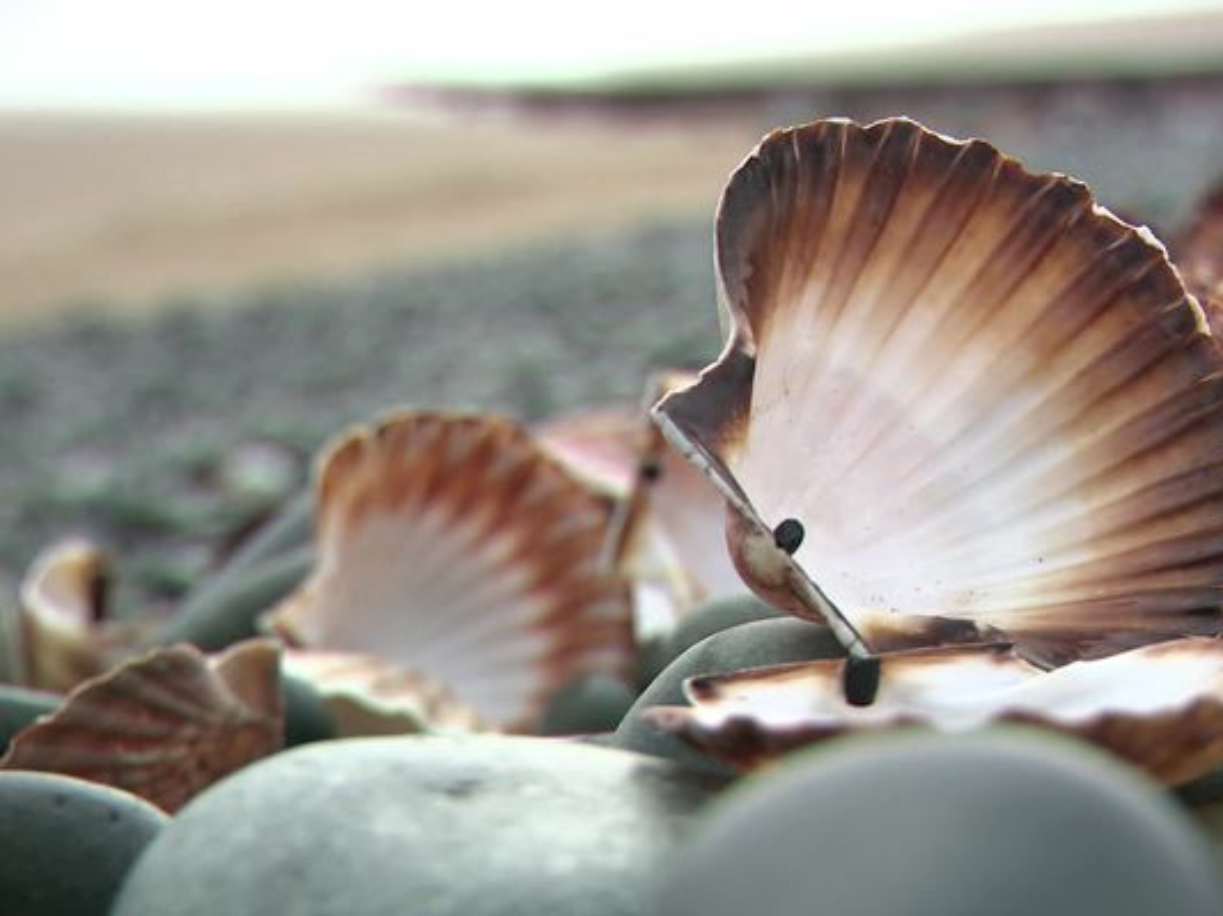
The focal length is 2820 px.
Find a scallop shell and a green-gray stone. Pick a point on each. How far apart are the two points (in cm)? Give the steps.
Scallop shell: pixel (1003, 687), depth ~ 45.4 cm
Green-gray stone: pixel (721, 662), depth ~ 48.1 cm
Difference across the image ~ 4.5 cm
Depth difference = 48.1 - 45.4 = 2.7 cm
Distance = sqrt(difference across the image**2 + depth difference**2) = sqrt(4.5**2 + 2.7**2) = 5.2 cm
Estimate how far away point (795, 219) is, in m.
0.503
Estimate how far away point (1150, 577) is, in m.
0.489
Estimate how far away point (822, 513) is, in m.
0.499
